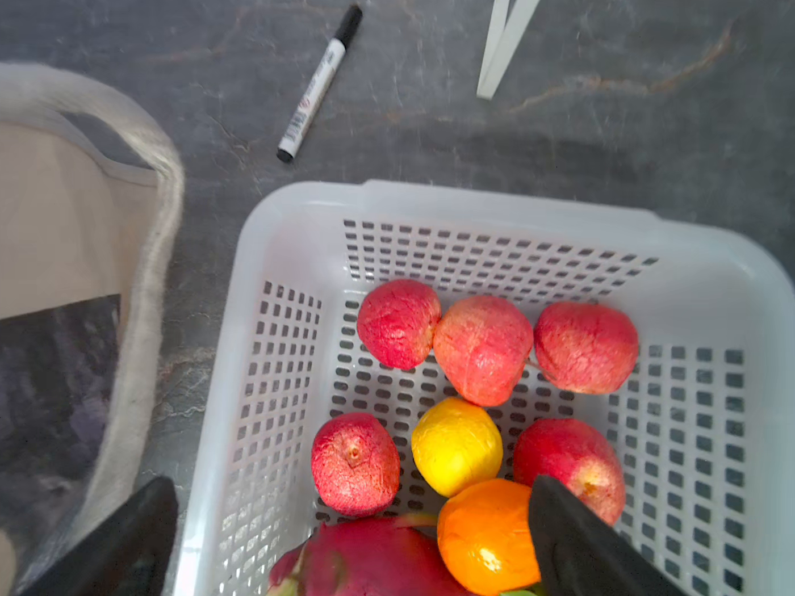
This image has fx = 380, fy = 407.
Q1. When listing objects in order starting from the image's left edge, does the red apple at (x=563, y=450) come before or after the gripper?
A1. after

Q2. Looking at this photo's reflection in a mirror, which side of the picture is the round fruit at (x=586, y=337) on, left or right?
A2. left

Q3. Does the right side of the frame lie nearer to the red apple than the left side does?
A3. yes

